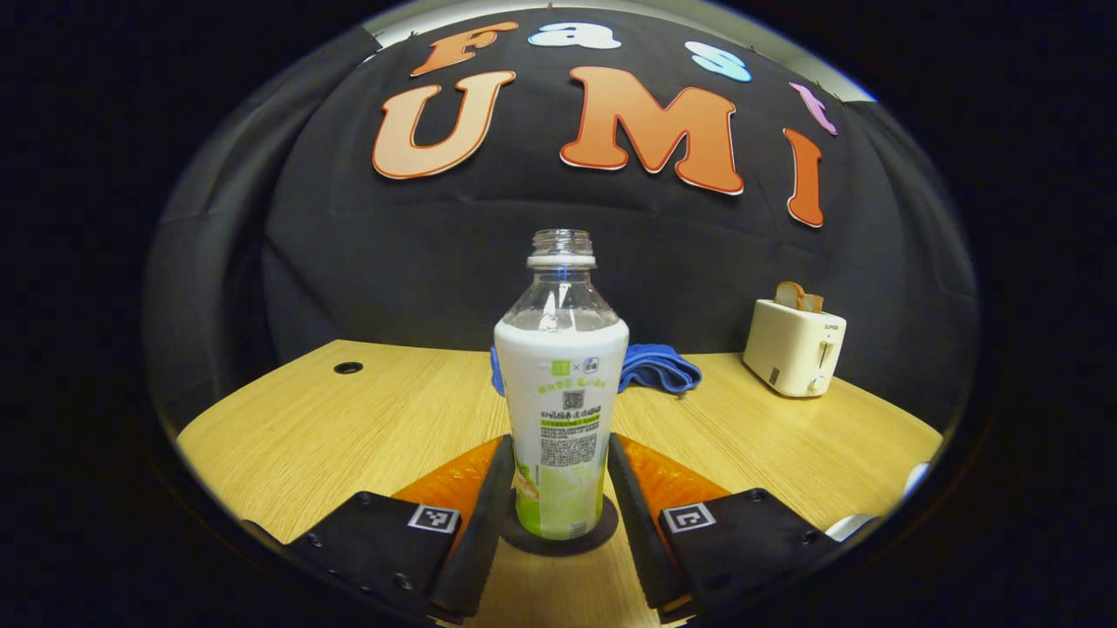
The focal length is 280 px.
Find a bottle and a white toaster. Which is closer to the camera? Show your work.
Bottle: pixel (560, 332), depth ≈ 9.3 cm
White toaster: pixel (792, 345), depth ≈ 33.1 cm
Compare the depths: 9.3 < 33.1
Answer: bottle
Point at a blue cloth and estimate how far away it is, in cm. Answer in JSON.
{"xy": [657, 367], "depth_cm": 37.1}
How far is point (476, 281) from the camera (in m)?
0.455
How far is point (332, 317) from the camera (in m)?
0.473
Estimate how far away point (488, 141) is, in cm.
37.6
